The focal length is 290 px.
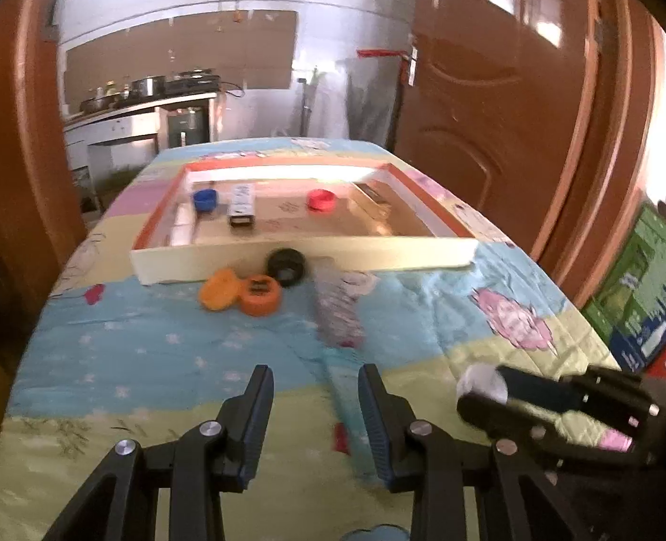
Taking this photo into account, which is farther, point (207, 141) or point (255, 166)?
point (207, 141)

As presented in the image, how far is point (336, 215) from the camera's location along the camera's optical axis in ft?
1.021

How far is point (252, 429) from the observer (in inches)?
2.95

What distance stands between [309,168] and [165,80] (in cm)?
167.1

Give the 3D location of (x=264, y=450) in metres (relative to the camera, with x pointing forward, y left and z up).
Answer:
(0.118, 0.032, -0.086)

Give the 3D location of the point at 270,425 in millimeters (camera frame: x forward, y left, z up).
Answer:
(130, 31, -78)

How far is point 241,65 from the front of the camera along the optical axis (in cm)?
161.4

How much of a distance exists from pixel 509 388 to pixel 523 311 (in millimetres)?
124

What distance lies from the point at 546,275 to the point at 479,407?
271 millimetres

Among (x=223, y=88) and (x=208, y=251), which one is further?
(x=223, y=88)

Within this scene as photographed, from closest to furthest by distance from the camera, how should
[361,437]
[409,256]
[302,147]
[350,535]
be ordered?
[350,535] < [361,437] < [409,256] < [302,147]

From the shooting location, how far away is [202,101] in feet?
4.465

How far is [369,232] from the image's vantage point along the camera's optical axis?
29.4cm

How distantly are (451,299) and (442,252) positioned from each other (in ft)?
0.149

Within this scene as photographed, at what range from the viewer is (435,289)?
234 millimetres

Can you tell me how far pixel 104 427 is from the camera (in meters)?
0.103

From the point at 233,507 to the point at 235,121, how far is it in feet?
7.266

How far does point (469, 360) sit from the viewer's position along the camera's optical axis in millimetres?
177

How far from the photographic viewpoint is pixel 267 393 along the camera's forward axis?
0.323ft

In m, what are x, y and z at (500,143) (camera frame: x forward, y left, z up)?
(0.612, -0.434, 0.336)

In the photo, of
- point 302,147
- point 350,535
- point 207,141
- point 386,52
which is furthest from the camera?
point 207,141

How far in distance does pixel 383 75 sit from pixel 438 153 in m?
0.754
